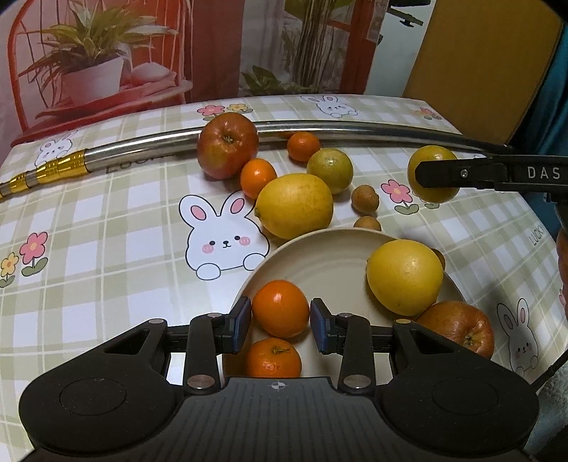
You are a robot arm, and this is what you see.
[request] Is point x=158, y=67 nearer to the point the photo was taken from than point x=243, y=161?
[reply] No.
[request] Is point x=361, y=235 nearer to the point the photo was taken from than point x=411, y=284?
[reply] No.
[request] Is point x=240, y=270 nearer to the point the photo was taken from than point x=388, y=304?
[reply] No.
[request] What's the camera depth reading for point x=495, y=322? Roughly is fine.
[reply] 0.20 metres.
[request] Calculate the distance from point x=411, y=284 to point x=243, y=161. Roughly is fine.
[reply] 0.18 metres.
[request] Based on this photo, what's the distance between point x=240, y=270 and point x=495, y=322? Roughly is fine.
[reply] 0.27 metres.
